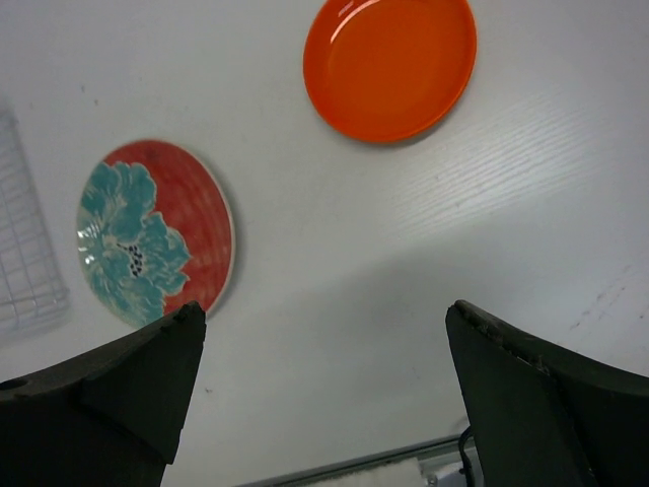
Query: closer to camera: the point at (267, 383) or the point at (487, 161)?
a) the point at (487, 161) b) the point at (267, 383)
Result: a
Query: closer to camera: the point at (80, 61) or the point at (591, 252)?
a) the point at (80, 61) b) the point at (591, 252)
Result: b
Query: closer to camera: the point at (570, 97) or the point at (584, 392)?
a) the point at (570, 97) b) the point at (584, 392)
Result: b
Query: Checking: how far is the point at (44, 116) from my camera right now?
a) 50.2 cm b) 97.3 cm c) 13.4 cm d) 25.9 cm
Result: a
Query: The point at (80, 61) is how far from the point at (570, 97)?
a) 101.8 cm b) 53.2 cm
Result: b
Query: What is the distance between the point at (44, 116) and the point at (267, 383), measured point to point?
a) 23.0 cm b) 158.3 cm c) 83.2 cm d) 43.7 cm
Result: d
